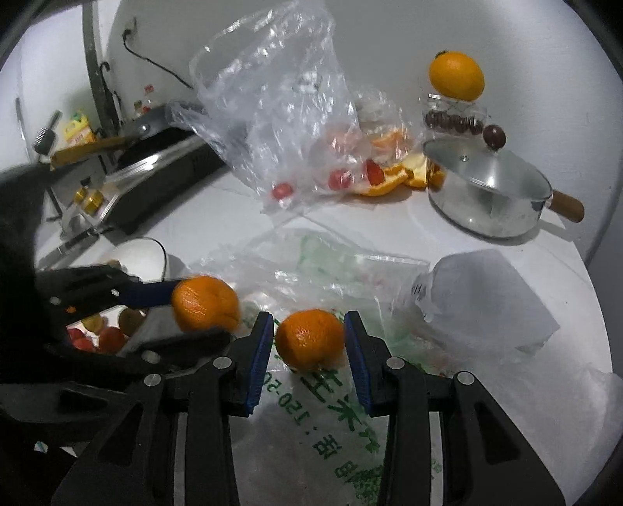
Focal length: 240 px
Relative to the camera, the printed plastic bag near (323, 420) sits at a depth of 11.4 centimetres.
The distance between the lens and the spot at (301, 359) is 12.0 centimetres.
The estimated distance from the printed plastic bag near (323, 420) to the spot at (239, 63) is 34.7 centimetres.
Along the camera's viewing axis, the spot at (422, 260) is 19.0 centimetres out.
